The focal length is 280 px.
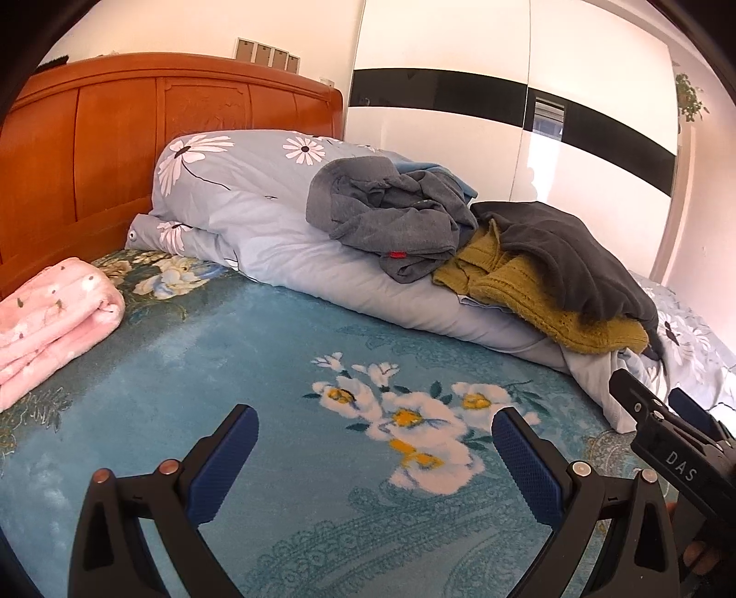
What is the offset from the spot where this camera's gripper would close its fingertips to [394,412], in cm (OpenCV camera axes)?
(2.0, 4.7, 11.6)

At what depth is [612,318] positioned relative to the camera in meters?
0.244

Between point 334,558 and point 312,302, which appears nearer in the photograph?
point 334,558

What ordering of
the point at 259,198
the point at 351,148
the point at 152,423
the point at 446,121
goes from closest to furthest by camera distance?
the point at 152,423, the point at 259,198, the point at 351,148, the point at 446,121

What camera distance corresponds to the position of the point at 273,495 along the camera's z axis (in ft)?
0.536

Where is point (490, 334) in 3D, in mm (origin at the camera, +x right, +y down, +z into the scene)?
(142, 15, 321)

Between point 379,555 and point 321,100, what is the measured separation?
1574 millimetres

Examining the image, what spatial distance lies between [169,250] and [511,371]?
671mm

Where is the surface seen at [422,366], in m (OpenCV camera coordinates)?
(0.054, 0.048, 0.301)

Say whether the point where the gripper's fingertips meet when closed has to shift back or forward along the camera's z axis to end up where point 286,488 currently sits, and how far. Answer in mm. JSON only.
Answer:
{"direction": "forward", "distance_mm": 40}

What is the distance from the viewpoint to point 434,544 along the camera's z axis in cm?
14.1

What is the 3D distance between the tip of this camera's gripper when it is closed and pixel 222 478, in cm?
7.8

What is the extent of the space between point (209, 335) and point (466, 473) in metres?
0.313

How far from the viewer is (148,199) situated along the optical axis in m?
0.553

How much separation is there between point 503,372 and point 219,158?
0.695 meters

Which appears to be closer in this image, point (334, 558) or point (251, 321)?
point (334, 558)

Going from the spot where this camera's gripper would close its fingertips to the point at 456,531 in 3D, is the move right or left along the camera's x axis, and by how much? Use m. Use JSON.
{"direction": "right", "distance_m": 0.058}

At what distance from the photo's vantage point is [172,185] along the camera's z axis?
48.5 cm

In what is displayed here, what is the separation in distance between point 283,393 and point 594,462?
31.4cm

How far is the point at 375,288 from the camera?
36.5cm

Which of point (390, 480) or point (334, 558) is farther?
point (390, 480)

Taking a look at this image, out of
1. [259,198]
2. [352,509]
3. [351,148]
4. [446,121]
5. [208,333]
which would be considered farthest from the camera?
[446,121]

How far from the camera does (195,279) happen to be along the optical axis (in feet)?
1.395

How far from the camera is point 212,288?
40.1cm

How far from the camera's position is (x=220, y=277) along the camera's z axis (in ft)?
1.424

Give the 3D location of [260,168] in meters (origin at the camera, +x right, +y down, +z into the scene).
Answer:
(-0.267, -0.368, 0.563)

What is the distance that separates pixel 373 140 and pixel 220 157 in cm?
126.8
